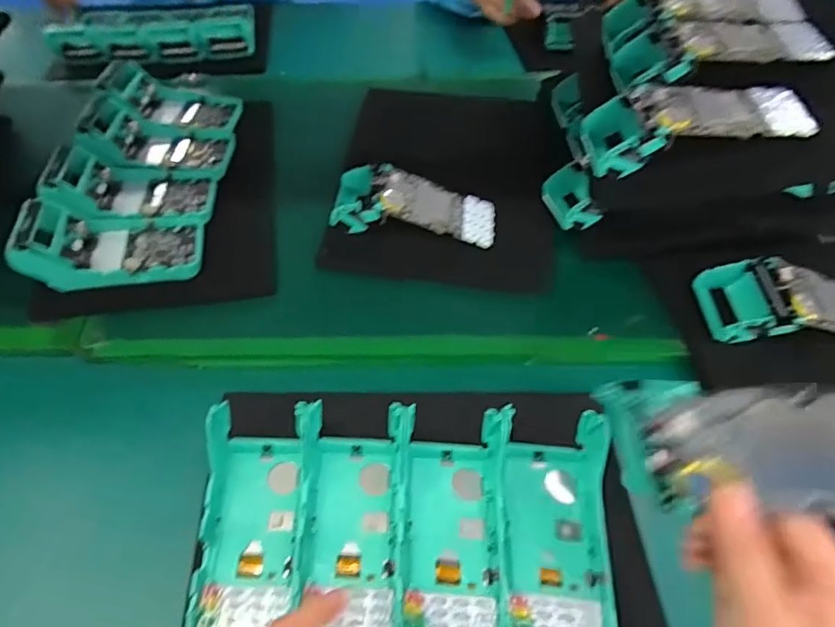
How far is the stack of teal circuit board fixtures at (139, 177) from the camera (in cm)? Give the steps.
Edges: (136, 63), (58, 292)
Real span: about 28.6 cm
Span in pixels = sqrt((136 - 58)^2 + (292 - 63)^2) = 242 px
Focal length: about 500 px
Distance from the camera = focal length * real span / span in pixels = 500 * 28.6 / 242 = 59.1 cm
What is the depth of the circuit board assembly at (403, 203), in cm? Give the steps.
Edges: (337, 195), (495, 213)
Real span: about 18.0 cm
Span in pixels = sqrt((495 - 337)^2 + (213 - 195)^2) = 159 px
Distance from the camera = focal length * real span / span in pixels = 500 * 18.0 / 159 = 56.6 cm
